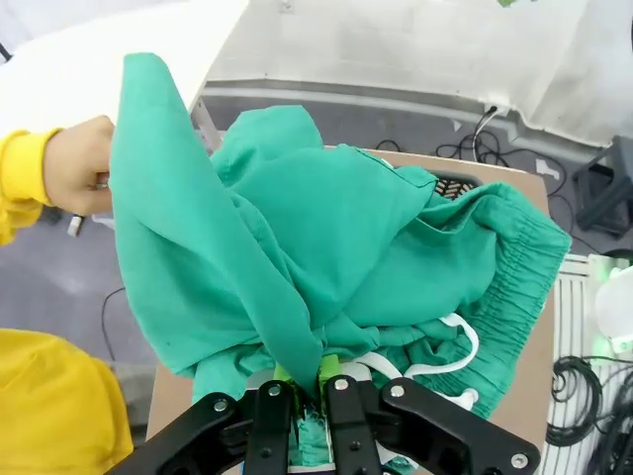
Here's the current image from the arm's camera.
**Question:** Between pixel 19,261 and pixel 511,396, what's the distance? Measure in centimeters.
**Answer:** Straight line: 239.3 centimeters.

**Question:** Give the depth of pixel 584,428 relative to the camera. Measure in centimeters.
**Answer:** It's 49.5 centimeters away.

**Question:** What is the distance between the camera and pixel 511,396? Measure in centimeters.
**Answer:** Estimated at 42.9 centimeters.

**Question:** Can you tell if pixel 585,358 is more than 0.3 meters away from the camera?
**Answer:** yes

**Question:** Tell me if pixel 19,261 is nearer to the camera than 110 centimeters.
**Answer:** no

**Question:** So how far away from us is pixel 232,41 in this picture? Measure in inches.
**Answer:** The camera is 60.5 inches from pixel 232,41.

